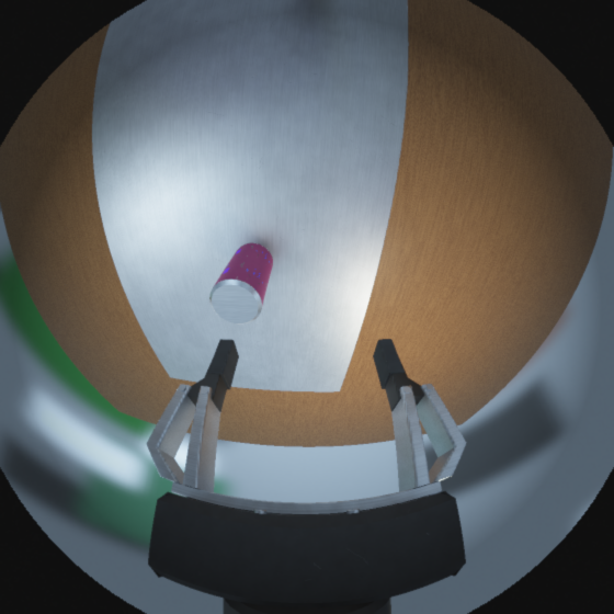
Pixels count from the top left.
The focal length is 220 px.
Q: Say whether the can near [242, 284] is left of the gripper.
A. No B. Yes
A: B
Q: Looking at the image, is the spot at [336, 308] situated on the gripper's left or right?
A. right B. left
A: A
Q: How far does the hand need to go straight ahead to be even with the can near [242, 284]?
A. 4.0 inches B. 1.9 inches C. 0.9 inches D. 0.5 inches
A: A
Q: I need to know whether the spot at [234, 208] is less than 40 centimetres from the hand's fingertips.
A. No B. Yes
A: B
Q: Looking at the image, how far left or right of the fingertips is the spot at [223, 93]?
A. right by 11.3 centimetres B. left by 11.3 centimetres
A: B
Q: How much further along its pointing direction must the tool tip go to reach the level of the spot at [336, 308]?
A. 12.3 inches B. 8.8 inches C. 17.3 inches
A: B
